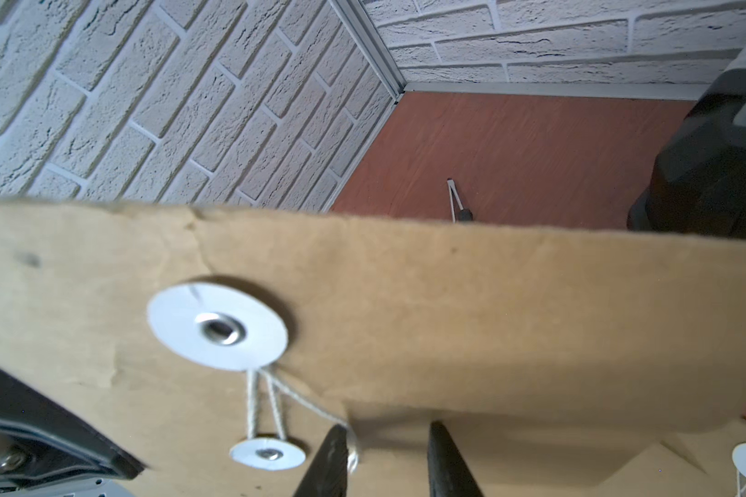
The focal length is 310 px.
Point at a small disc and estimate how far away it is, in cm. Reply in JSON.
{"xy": [269, 454], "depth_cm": 10.9}
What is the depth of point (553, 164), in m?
0.401
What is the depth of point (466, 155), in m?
0.494
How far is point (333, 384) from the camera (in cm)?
8.1
